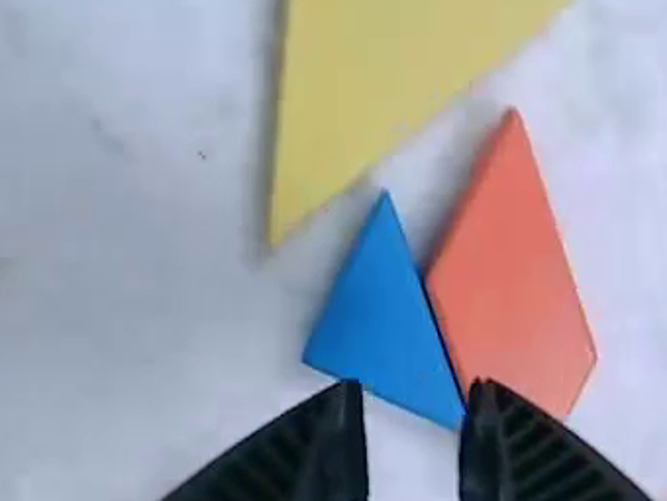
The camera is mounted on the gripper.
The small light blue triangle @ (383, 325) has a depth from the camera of 0.15 meters.
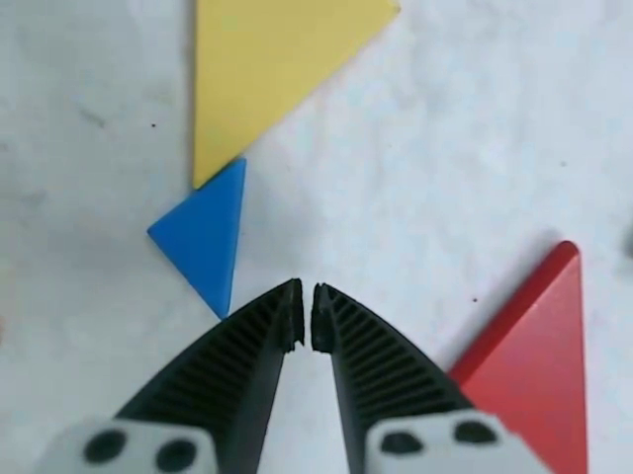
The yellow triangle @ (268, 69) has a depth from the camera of 0.11 meters.
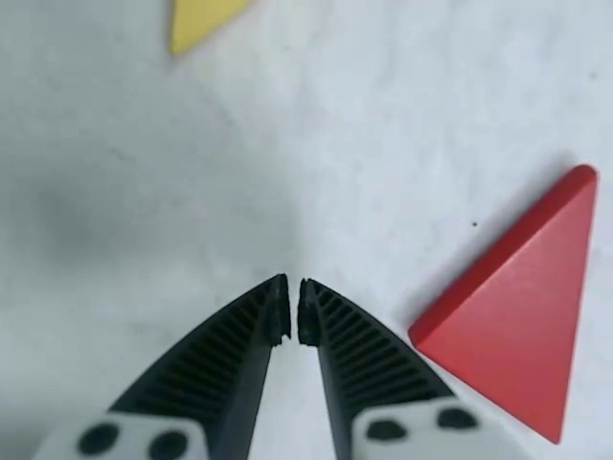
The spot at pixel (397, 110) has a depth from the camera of 0.11 meters.
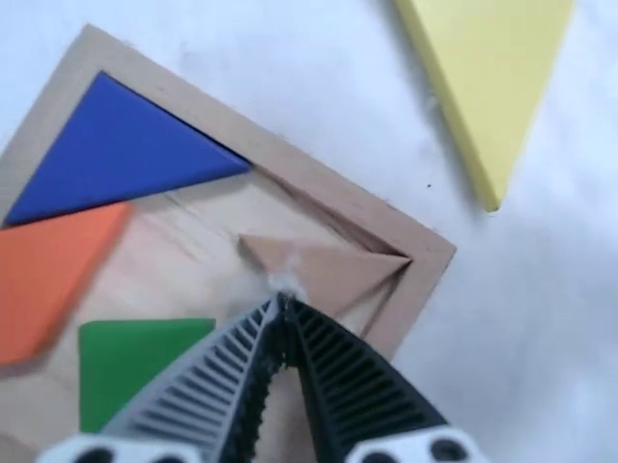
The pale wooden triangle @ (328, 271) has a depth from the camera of 0.14 meters.
